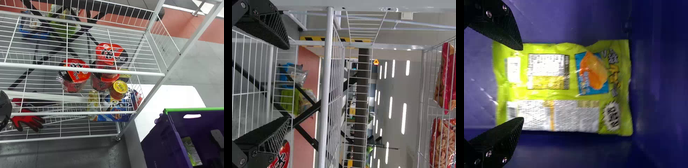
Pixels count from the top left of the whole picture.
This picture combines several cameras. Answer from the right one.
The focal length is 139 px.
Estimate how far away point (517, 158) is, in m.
0.20
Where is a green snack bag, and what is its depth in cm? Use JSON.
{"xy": [566, 91], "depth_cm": 22.0}
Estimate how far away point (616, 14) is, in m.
0.26
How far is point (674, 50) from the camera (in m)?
0.15
